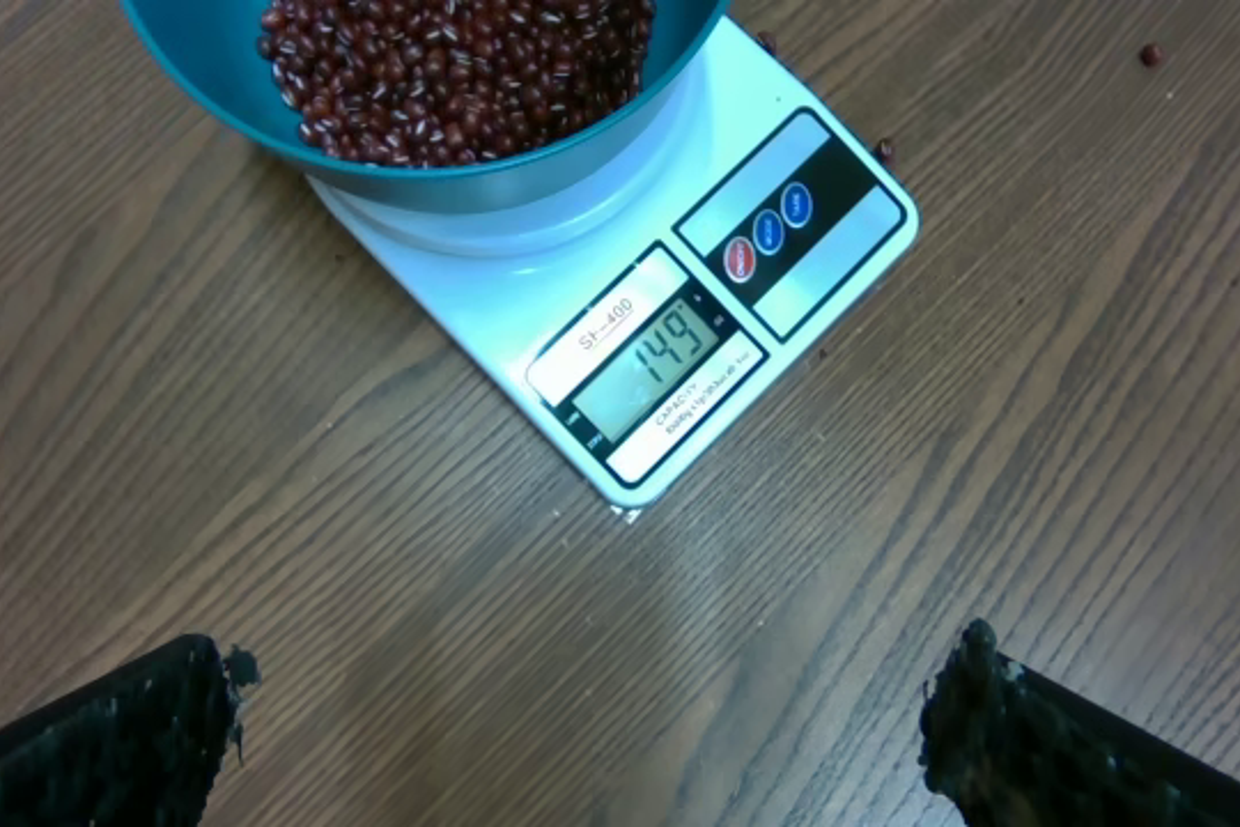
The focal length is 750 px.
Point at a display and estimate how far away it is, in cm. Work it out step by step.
Location: (662, 354)
Edge pixels: (590, 422), (700, 317)
Size in the image = sqrt((700 - 590)**2 + (422 - 317)**2) = 152 px
Physical size ~ 5.2 cm
Distance from the camera = focal length * physical size / size in the image = 750 * 5.2 / 152 = 25.7 cm
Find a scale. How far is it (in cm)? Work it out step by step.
Location: (634, 295)
Edge pixels: (469, 355), (776, 62)
Size in the image = sqrt((776 - 469)**2 + (355 - 62)**2) = 424 px
Physical size ~ 15.2 cm
Distance from the camera = focal length * physical size / size in the image = 750 * 15.2 / 424 = 26.9 cm
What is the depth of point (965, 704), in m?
0.094
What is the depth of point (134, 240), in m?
0.280
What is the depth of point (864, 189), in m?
0.263
